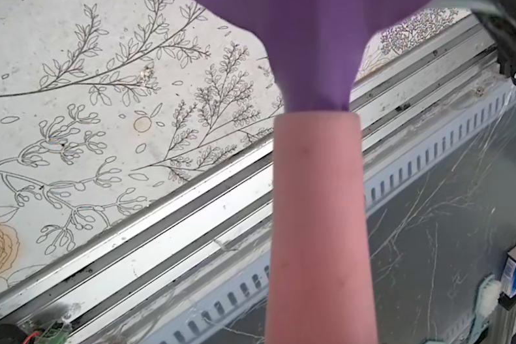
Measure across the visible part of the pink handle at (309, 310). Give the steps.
Actual size ≈ 1.9 cm
Opposite edges: (267, 310), (374, 310)
Size in the image = 374 − 267 = 107 px
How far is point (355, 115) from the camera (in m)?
0.08
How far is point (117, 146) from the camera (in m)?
0.24
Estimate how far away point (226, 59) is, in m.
0.25
